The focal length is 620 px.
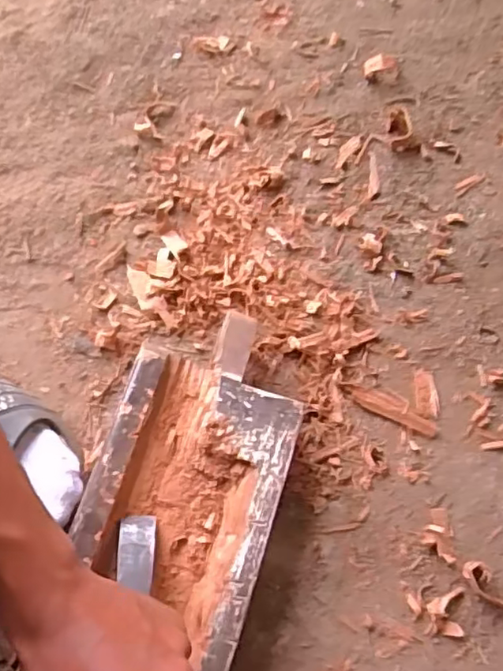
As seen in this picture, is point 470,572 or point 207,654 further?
point 470,572

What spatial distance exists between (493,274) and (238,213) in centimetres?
23.1

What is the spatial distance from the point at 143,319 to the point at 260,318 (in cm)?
10.3

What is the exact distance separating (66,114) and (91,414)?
0.299 metres

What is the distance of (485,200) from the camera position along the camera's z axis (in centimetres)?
58.6

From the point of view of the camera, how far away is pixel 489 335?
548mm

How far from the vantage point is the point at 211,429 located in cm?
45.4

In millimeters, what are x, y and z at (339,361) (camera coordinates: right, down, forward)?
(73, 24, 532)

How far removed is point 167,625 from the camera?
0.342 m

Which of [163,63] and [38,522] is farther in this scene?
[163,63]

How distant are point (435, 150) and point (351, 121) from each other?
0.270ft

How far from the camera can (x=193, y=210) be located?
575mm

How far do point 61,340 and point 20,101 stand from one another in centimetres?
24.7

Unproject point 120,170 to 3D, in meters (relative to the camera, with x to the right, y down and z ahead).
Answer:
(-0.126, -0.157, 0.590)

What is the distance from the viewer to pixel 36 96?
0.597m

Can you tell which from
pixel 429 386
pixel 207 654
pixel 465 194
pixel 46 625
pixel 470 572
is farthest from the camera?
pixel 465 194

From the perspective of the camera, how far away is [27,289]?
54.4 centimetres

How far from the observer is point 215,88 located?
620 mm

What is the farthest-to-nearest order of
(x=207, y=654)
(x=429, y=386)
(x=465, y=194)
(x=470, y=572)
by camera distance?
(x=465, y=194) > (x=429, y=386) > (x=470, y=572) > (x=207, y=654)

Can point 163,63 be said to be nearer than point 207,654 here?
No

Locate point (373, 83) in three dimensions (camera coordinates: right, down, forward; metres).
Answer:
(0.116, -0.241, 0.624)

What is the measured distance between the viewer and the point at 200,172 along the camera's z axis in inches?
23.35

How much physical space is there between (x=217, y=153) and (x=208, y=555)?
369mm
